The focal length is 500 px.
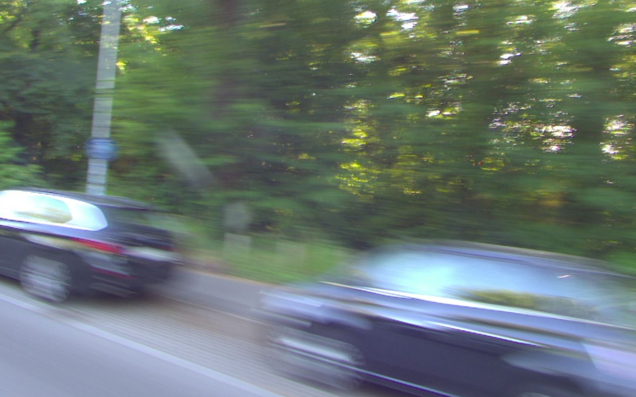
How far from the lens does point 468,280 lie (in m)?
4.25

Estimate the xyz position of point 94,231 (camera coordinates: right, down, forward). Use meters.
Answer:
(-2.90, 0.42, 6.38)

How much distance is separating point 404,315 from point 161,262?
3980mm

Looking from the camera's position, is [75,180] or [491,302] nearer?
[491,302]

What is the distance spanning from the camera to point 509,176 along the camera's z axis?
15375mm

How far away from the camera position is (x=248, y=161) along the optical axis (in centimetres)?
1383

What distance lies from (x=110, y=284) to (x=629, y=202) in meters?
12.9

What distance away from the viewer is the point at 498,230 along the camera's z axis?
631 inches

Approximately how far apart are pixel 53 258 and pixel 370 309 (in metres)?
4.57

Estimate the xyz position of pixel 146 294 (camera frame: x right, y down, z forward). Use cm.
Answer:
(-272, 147, 780)

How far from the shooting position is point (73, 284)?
6286mm

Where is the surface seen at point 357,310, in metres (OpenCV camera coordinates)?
(0.35, 0.96, 4.46)

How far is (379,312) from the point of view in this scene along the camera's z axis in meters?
4.36

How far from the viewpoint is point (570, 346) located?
146 inches

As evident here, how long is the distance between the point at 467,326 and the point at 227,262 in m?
7.87

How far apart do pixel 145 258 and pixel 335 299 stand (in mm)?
3242

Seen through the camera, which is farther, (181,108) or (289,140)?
(289,140)

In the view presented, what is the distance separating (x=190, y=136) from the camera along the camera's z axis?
1193 centimetres

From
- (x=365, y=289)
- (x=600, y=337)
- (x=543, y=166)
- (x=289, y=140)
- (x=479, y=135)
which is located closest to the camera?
(x=600, y=337)

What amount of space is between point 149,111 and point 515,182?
32.1 ft

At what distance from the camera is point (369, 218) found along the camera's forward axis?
19381mm

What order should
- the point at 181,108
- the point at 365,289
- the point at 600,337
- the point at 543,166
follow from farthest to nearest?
the point at 543,166
the point at 181,108
the point at 365,289
the point at 600,337
